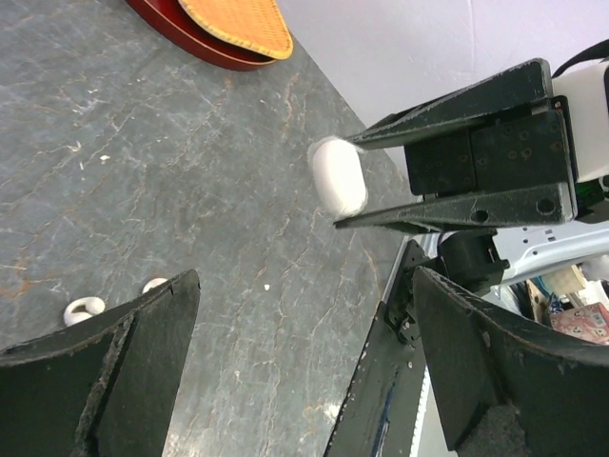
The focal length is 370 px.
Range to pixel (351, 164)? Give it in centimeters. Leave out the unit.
18.2

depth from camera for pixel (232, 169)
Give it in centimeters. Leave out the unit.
44.7

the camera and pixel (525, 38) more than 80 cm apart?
nope

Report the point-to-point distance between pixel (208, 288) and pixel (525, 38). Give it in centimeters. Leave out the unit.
64.3

